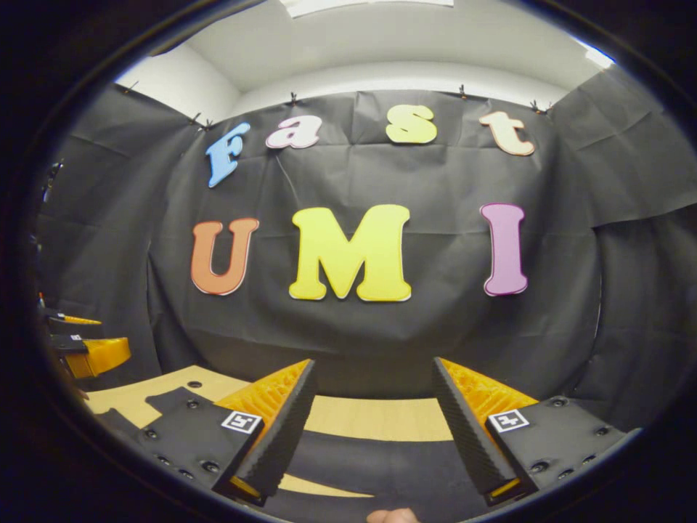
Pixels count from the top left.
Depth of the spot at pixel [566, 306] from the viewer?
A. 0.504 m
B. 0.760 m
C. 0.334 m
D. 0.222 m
A.
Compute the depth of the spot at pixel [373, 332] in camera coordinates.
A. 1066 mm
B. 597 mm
B.
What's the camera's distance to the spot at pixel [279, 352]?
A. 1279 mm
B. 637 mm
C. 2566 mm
B.
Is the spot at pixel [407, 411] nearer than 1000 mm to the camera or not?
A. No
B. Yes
B.
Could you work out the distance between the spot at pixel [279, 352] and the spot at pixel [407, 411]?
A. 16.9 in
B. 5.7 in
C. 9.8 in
A.
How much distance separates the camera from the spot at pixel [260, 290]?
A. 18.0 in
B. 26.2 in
B.
